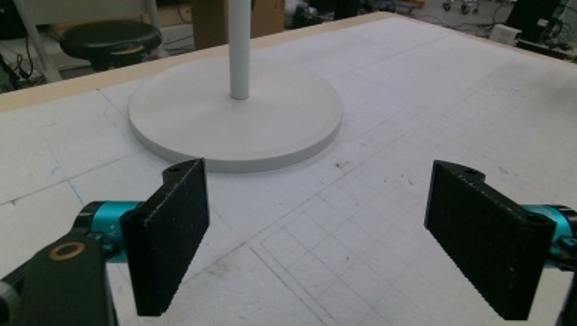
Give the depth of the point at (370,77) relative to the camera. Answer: About 16.0 inches
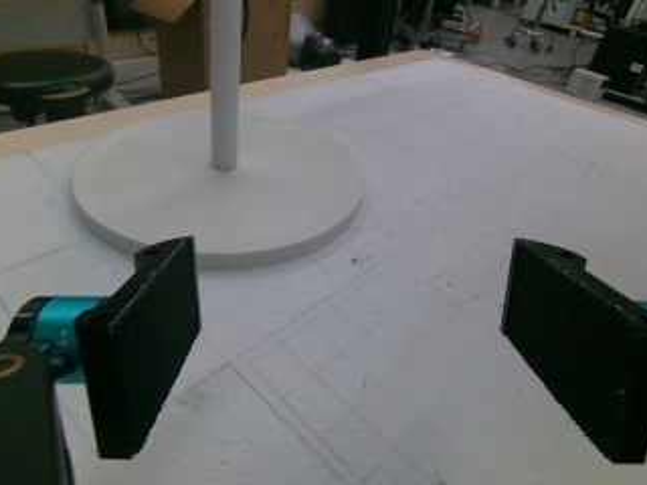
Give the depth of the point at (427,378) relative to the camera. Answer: About 8.4 inches
